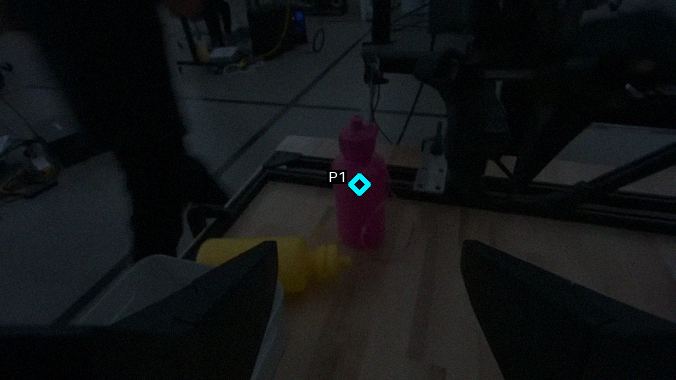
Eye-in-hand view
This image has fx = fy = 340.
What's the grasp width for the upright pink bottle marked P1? Roughly 0.071m.
